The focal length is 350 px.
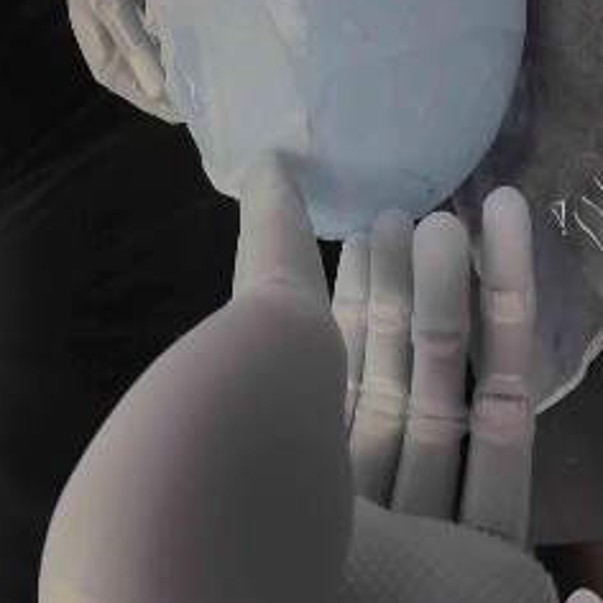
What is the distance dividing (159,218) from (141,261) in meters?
0.114

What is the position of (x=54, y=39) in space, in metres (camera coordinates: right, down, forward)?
(-0.976, -0.878, 1.020)

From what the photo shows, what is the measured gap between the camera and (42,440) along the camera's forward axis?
2.595ft

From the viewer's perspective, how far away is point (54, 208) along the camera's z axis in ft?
3.607

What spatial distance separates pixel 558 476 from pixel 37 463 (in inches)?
45.35

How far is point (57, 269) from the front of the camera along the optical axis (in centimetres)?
98.4

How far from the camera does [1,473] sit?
2.601 feet

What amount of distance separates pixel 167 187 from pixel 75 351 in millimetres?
476

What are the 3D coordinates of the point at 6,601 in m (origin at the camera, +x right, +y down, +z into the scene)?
(-0.903, 0.766, 0.656)

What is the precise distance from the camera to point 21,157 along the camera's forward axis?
4.259ft

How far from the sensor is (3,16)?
0.862m

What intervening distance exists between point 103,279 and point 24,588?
813mm

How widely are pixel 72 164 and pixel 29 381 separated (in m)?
0.717

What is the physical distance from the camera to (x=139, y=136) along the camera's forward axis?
3.512 feet

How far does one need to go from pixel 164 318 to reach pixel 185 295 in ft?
0.231

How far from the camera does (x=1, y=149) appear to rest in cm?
122.5

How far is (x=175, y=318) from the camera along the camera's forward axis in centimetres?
81.1

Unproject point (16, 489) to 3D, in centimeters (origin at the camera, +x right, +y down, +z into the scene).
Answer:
(-86.3, 46.6, 76.2)
